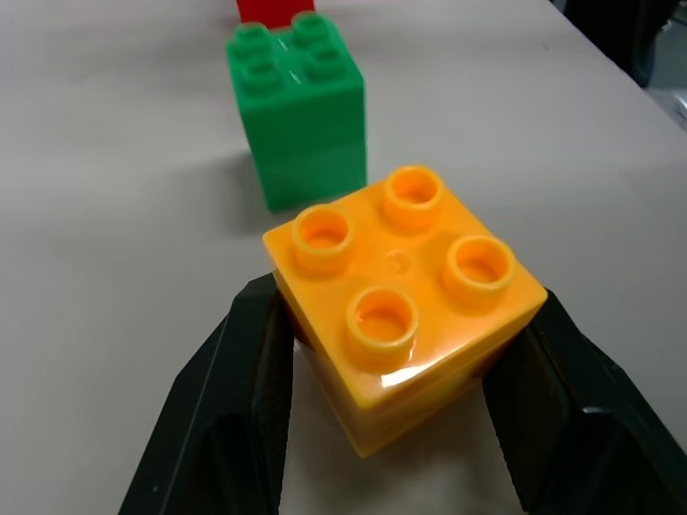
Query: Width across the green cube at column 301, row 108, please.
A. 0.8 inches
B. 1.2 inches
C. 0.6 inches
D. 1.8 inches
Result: B
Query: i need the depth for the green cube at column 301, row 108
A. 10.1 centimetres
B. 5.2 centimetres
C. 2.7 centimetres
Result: A
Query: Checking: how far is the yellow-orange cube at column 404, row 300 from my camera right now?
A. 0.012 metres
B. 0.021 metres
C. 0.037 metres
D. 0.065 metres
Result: D
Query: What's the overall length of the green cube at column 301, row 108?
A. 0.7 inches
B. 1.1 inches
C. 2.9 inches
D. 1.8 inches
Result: D
